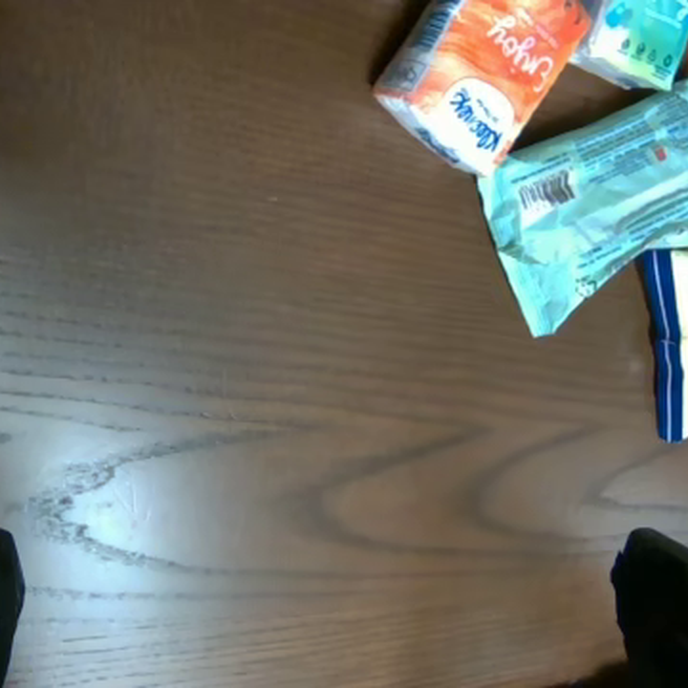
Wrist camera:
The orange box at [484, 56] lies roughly 19.3 cm from the fingertips.
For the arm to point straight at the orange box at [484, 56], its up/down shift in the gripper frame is 6.8 cm up.
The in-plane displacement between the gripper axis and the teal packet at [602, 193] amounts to 12.3 cm right and 1.5 cm up.
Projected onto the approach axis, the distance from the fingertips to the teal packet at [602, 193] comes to 19.2 cm.
